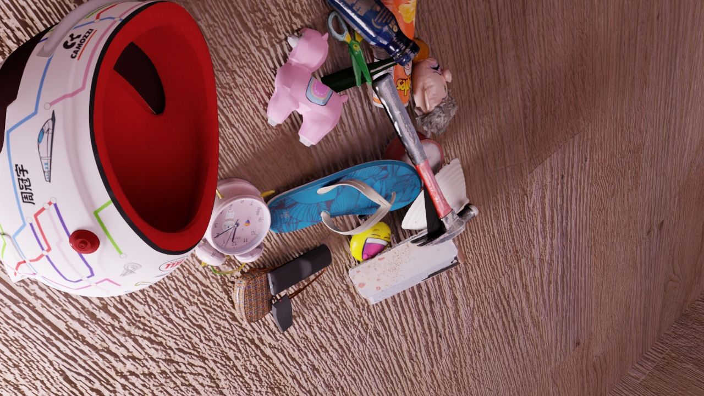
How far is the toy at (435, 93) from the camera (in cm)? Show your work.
Edge pixels: (420, 39), (437, 135)
Physical span parallel to the image plane ≈ 17.2 cm
Span in pixels = sqrt((437 - 420)^2 + (135 - 39)^2) = 97 px
Focal length ≈ 500 px
Distance from the camera = focal length * physical span / span in pixels = 500 * 17.2 / 97 = 88.7 cm
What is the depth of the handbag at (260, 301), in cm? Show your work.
Edge pixels: (242, 320), (326, 268)
Physical span parallel to the image plane ≈ 18.2 cm
Span in pixels = sqrt((326 - 242)^2 + (320 - 268)^2) = 99 px
Distance from the camera = focal length * physical span / span in pixels = 500 * 18.2 / 99 = 91.9 cm
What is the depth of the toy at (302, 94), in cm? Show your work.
Edge pixels: (328, 36), (298, 134)
Physical span parallel to the image plane ≈ 15.4 cm
Span in pixels = sqrt((328 - 298)^2 + (134 - 36)^2) = 102 px
Distance from the camera = focal length * physical span / span in pixels = 500 * 15.4 / 102 = 75.5 cm
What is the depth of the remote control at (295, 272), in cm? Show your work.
Edge pixels: (269, 285), (330, 252)
Physical span parallel to the image plane ≈ 12.6 cm
Span in pixels = sqrt((330 - 269)^2 + (285 - 252)^2) = 69 px
Distance from the camera = focal length * physical span / span in pixels = 500 * 12.6 / 69 = 91.3 cm
